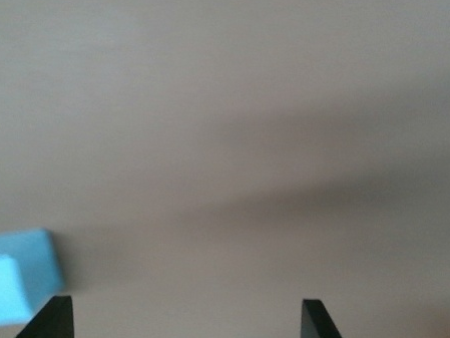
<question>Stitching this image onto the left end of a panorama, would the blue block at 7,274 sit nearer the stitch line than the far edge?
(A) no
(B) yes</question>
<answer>A</answer>
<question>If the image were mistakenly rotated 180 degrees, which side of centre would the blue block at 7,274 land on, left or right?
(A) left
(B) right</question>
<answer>B</answer>
